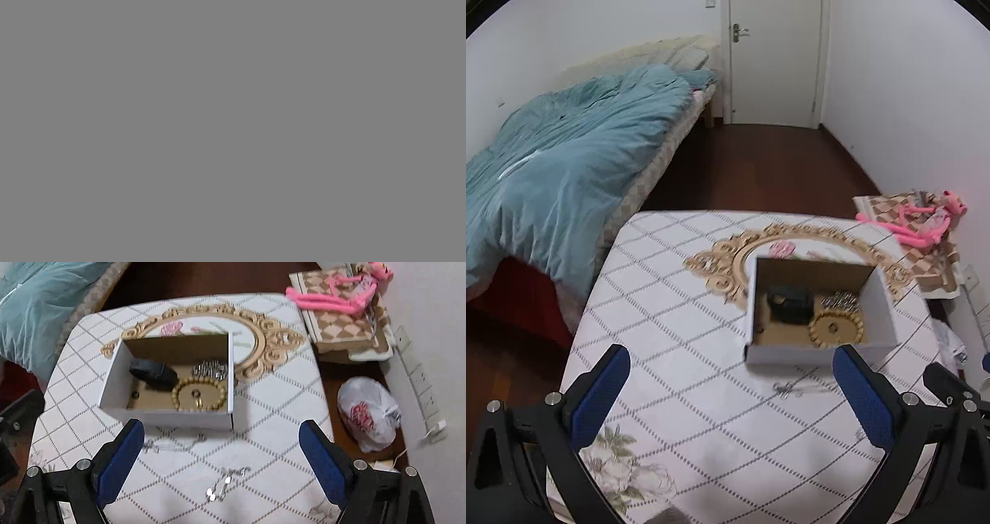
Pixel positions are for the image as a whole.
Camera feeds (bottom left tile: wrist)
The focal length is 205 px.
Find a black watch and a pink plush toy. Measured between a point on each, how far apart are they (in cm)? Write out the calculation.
Black watch: pixel (153, 373), depth ≈ 28.9 cm
Pink plush toy: pixel (361, 304), depth ≈ 56.0 cm
Gap across the image ≈ 62.4 cm
Depth gap = 56.0 - 28.9 = 27.1 cm
Distance = sqrt(gap across the image^2 + depth gap^2) = sqrt(62.4^2 + 27.1^2) = 68.0 cm
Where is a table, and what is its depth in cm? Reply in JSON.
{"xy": [272, 438], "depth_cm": 26.4}
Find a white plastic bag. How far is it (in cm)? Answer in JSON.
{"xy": [369, 415], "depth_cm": 50.1}
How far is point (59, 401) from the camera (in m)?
0.324
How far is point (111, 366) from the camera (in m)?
0.270
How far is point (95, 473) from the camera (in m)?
0.062
